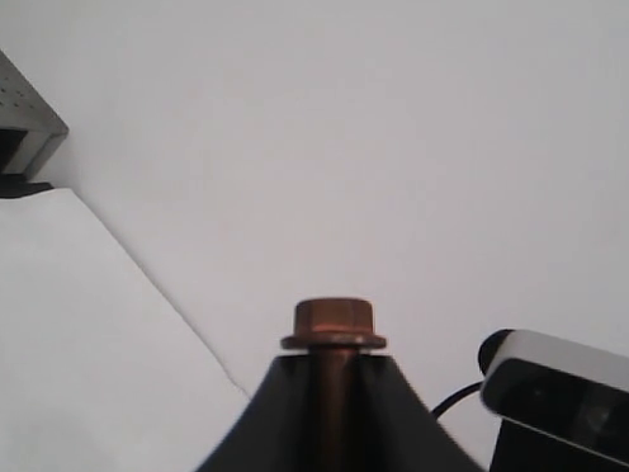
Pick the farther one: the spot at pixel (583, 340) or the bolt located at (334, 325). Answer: spot at pixel (583, 340)
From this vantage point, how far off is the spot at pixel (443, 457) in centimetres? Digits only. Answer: 8.0
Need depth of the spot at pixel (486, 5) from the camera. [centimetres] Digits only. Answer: 56.9
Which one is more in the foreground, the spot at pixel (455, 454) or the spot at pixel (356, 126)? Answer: spot at pixel (455, 454)
